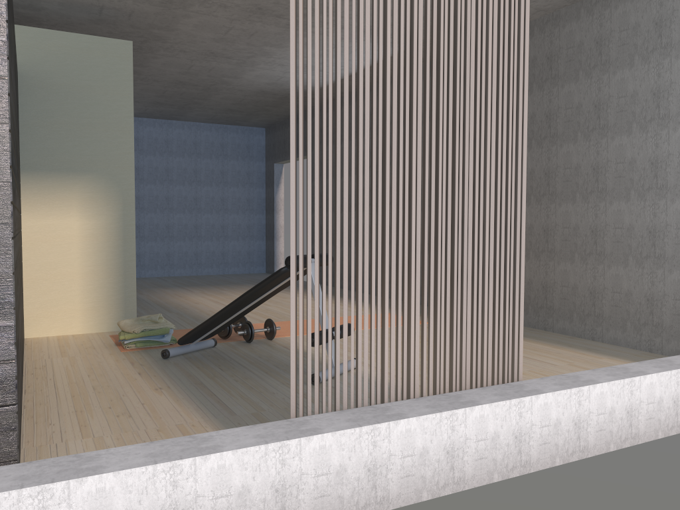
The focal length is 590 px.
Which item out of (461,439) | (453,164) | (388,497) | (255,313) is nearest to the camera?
(388,497)

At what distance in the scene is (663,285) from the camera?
4233mm

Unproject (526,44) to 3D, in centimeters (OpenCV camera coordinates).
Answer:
(79, -89, 251)

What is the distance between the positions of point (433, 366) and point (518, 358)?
0.44 m

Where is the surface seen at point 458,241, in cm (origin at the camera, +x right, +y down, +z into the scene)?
(48, -6, 239)

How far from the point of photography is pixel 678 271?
414 centimetres

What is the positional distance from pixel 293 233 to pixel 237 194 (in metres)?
9.21

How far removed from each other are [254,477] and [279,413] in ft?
3.71

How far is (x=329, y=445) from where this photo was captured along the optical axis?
1.91 m

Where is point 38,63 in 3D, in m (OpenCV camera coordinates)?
(-2.44, -1.55, 4.77)

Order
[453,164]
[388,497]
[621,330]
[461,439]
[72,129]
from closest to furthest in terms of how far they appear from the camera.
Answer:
[388,497]
[461,439]
[453,164]
[621,330]
[72,129]

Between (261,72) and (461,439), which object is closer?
(461,439)

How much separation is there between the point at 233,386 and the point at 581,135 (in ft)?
11.3

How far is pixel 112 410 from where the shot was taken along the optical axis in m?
2.96

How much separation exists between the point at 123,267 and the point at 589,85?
13.8ft

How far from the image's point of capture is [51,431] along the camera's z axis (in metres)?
2.66

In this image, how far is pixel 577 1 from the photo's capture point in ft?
15.8

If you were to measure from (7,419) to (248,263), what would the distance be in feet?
29.8

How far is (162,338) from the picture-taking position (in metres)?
4.46

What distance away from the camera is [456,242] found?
2.38m

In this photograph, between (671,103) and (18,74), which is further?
(18,74)

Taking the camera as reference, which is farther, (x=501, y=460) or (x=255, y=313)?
(x=255, y=313)

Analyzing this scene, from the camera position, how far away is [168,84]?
25.4ft
